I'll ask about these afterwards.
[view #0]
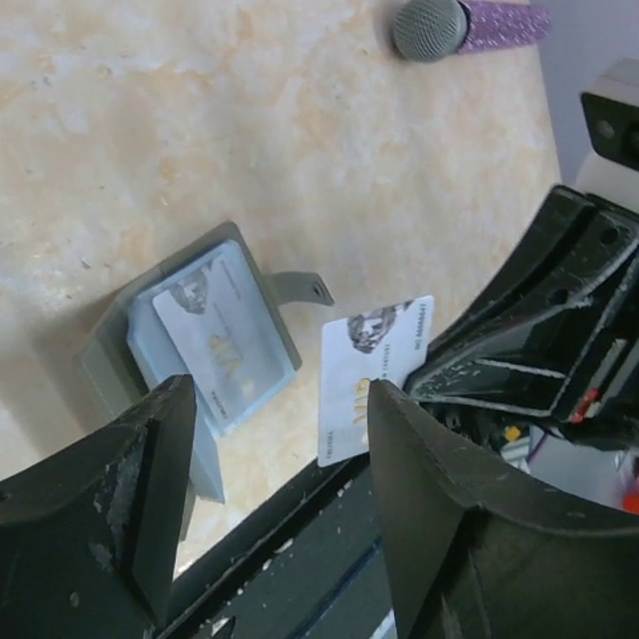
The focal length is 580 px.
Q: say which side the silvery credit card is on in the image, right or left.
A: Left
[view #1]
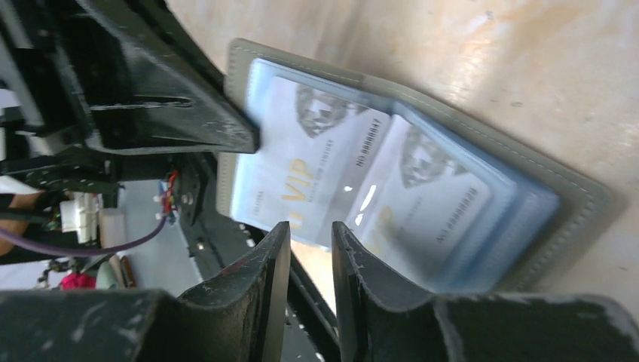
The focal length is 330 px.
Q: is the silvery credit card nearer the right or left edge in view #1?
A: Right
